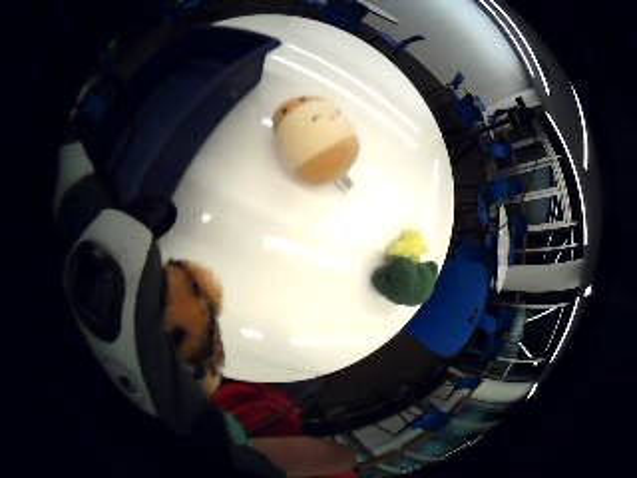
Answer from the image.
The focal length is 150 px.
Q1. How far into the scene is the spot at (309,251), counting from the camera?
A1. 22.0 cm.

Q2. Looking at this photo, what's the depth of the spot at (407,291)?
A2. 21.9 cm.

Q3. In this picture, how far from the camera is the spot at (381,208)?
A3. 27.6 cm.

Q4. Give the depth of the spot at (411,281) relative to the camera.
A4. 21.6 cm.

